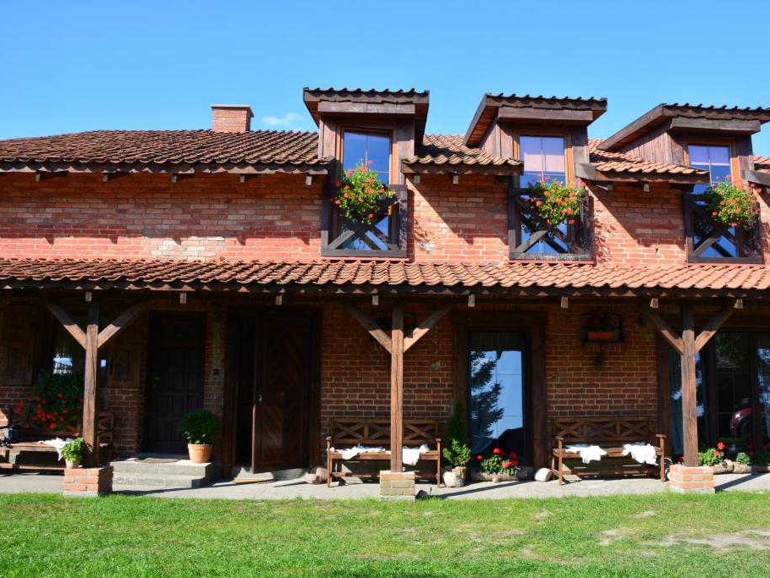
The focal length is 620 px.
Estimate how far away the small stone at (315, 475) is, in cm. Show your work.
Opposite edges: (303, 476), (326, 476)
Actual size: about 34.5 cm
Size in pixels = 326 - 303 = 23 px
Distance from the camera = focal length * actual size / size in pixels = 620 * 34.5 / 23 = 930.0 cm
